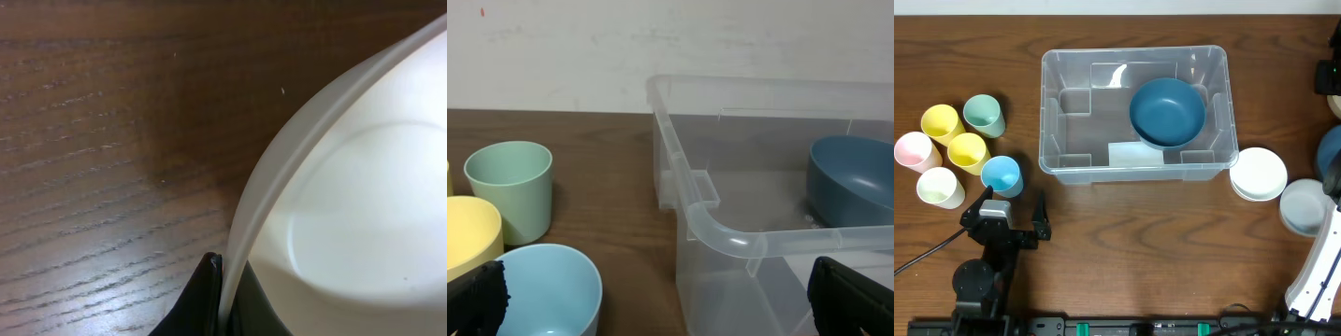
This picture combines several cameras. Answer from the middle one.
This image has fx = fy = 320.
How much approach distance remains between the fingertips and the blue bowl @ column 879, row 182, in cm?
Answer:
28.2 centimetres
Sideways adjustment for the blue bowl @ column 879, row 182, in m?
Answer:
right by 0.293 metres
